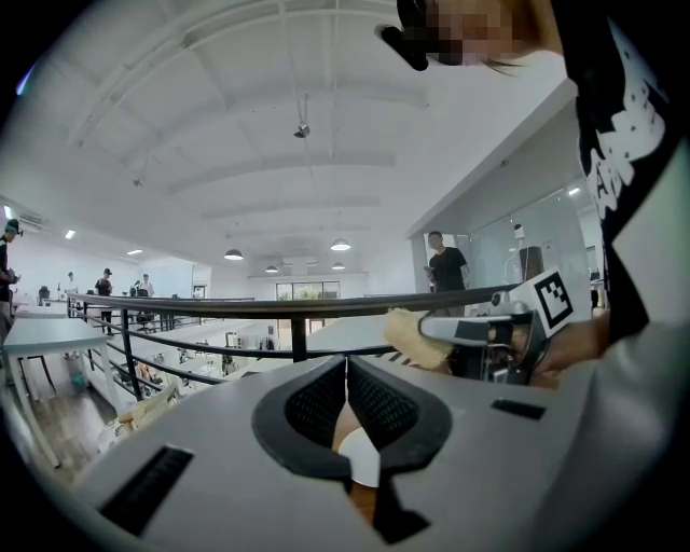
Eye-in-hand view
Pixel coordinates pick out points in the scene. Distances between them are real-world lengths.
Kindly provide the distance between pixel (258, 240) and pixel (386, 229).
=> 4.20 m
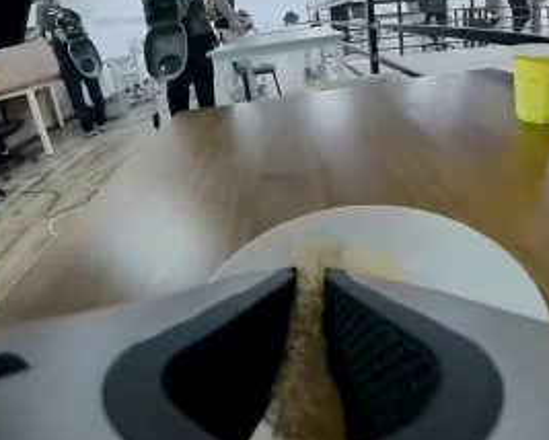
Kindly provide the distance between pixel (91, 177) and pixel (469, 165).
=> 2.43 m
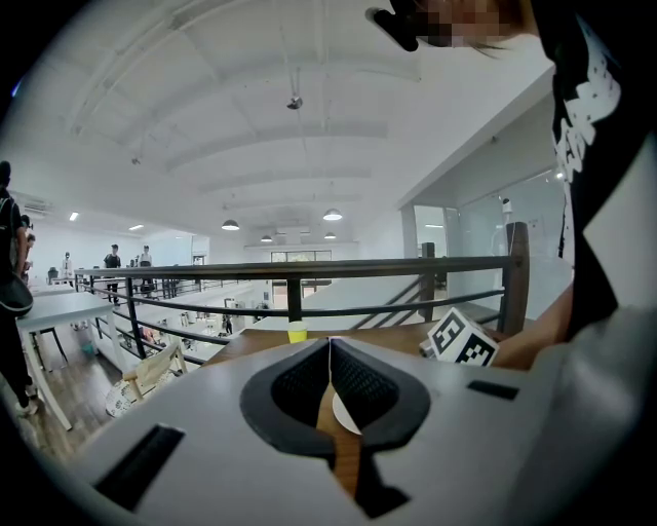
Kindly provide the distance between pixel (330, 403) and pixel (270, 333).
=> 0.41 m
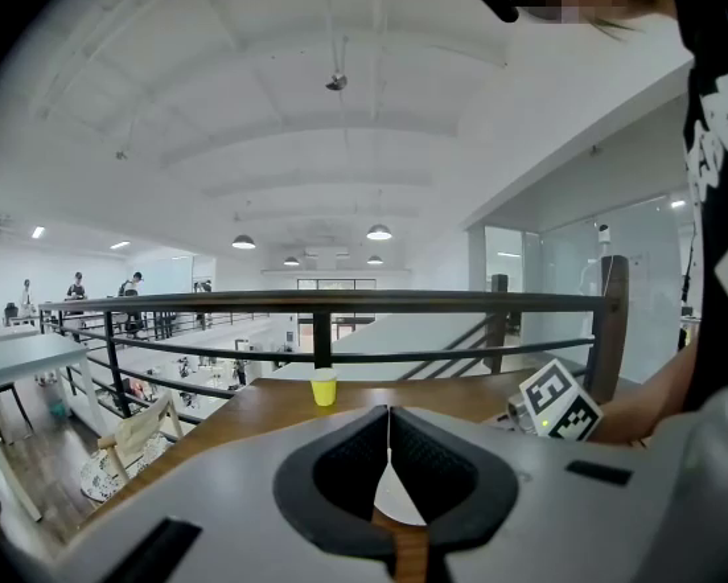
Kindly provide the distance between pixel (511, 246) and pixel (441, 271).
=> 1.49 m
